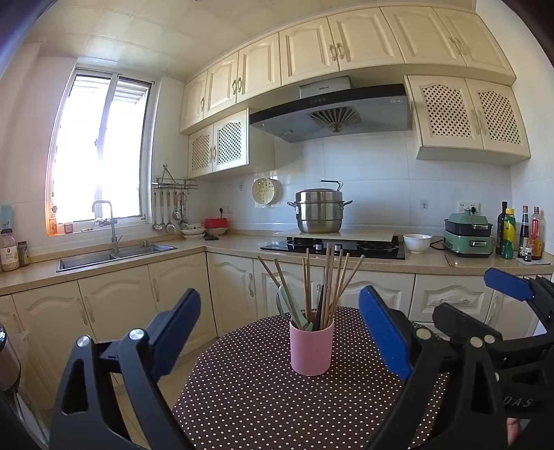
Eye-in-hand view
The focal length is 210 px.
Input: Does the camera see the point at (149, 95) from a shorter distance than the steel steamer pot?
Output: no
Input: Give the depth of the pink cup relative to the camera. (in centimetres) Round it.
Output: 33
Input: Any brown polka-dot cloth in view?
Output: yes
Input: Could you check if the wall rack is closer to the camera than 81 cm?
Output: no
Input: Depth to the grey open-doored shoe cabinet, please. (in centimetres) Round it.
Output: not in view
